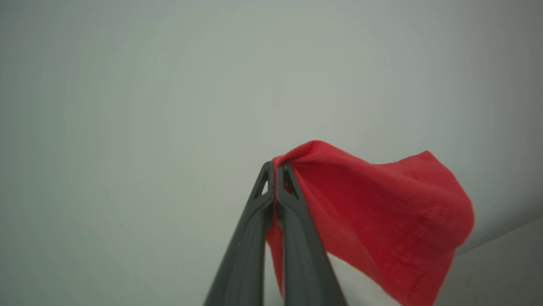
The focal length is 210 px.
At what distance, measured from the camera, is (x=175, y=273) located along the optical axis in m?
0.445

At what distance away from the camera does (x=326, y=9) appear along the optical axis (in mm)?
368

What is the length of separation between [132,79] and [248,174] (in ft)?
0.907

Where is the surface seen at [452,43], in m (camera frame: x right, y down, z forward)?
(0.359, -0.217, 0.390)

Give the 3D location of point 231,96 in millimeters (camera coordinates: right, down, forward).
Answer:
(-75, -106, 384)

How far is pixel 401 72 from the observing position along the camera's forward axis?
1.290ft

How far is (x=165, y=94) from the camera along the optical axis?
1.238ft

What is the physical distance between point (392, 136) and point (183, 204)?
1.450 feet

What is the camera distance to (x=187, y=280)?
0.449m

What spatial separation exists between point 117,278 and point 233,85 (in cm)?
48.4

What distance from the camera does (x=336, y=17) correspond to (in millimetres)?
371

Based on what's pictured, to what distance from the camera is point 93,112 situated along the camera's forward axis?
36.1cm

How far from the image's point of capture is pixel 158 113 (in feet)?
1.252

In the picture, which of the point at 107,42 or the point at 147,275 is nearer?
the point at 107,42

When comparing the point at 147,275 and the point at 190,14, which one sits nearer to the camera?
the point at 190,14

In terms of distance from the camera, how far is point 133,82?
368 millimetres

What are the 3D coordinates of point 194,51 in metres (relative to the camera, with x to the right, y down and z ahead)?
(-0.142, -0.186, 0.372)

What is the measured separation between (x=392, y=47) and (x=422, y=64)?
7.0 cm

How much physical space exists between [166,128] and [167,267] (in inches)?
11.75

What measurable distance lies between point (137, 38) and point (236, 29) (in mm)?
177
